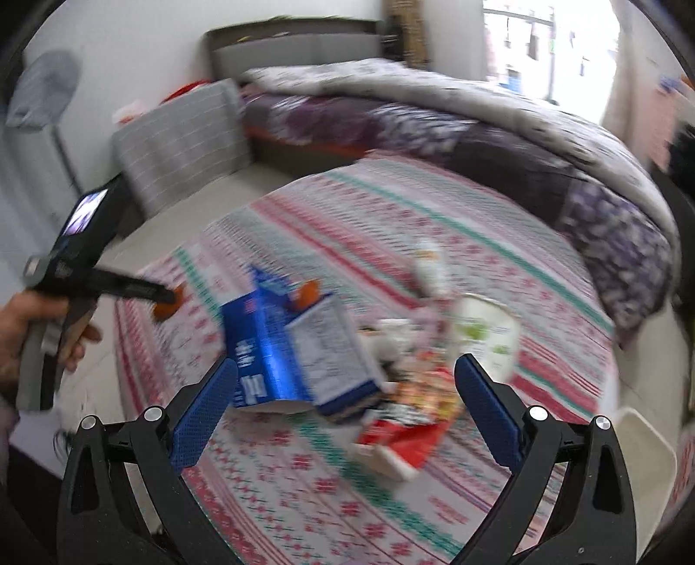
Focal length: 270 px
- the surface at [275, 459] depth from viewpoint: 18.7cm
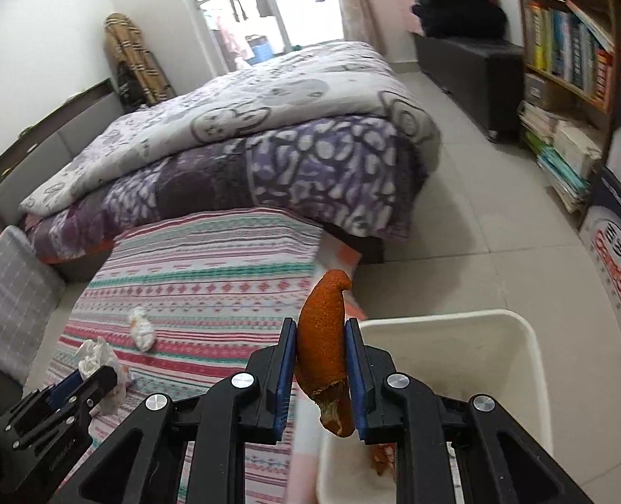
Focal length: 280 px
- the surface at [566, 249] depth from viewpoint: 52.3cm
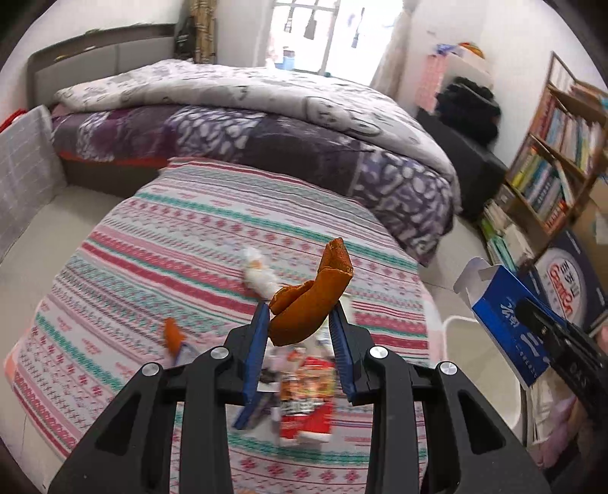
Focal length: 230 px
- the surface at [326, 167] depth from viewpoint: 49.8cm
